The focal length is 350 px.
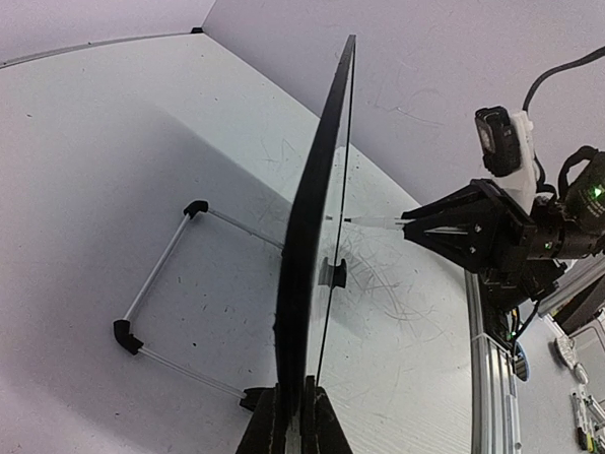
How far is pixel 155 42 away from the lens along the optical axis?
49.8 cm

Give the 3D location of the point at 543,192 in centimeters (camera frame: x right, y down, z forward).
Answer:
(22.8, -3.2, 27.1)

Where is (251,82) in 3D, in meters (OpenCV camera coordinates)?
(-0.092, -0.261, 0.584)

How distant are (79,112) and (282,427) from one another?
0.374 m

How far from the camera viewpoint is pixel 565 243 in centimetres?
25.8

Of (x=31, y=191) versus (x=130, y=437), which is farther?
(x=31, y=191)

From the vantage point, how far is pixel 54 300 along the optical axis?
0.191 meters

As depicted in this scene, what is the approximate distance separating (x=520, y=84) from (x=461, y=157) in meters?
0.194

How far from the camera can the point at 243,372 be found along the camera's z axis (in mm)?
245

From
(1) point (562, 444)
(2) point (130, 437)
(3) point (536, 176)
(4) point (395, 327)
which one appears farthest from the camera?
(1) point (562, 444)

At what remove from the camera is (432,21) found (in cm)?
52.9

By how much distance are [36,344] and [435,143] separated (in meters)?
0.690

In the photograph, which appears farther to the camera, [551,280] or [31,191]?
[551,280]

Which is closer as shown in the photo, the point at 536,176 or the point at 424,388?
the point at 536,176

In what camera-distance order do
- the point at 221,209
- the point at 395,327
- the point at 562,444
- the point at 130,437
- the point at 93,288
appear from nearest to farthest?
the point at 130,437 → the point at 93,288 → the point at 221,209 → the point at 395,327 → the point at 562,444

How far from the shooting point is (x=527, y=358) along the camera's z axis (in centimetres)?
54.4

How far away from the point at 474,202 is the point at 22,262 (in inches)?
14.12

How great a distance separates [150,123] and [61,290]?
0.232m

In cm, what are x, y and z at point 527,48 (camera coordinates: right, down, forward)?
(42.1, -33.1, 49.1)

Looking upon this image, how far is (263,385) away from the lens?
248 mm

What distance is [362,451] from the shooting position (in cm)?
25.1

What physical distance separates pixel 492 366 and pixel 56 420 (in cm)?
52.2

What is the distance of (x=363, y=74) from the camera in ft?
2.037
